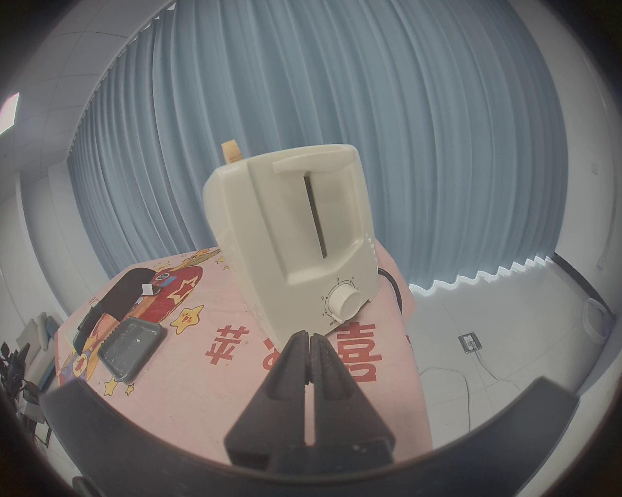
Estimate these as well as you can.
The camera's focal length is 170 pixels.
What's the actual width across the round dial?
Probably around 1.1 inches.
